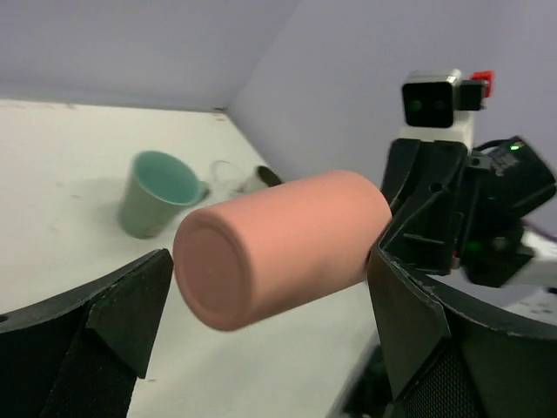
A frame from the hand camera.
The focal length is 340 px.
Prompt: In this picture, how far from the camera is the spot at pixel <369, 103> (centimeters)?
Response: 83.5 cm

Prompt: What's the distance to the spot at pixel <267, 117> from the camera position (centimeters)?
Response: 98.7 cm

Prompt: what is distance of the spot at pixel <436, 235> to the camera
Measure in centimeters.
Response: 24.8 cm

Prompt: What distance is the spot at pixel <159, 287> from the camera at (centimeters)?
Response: 13.6 cm

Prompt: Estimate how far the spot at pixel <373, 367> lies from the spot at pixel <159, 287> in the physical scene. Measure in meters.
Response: 0.609 m

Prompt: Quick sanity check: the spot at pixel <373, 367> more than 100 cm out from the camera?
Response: no

